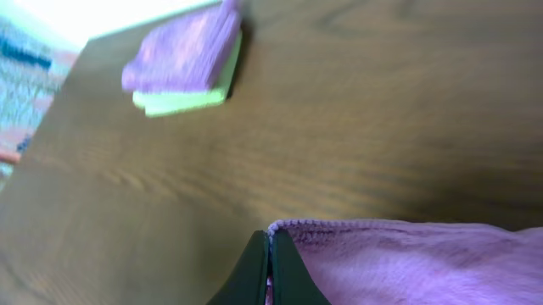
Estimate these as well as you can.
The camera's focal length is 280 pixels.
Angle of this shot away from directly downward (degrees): 37
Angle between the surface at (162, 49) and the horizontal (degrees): 8
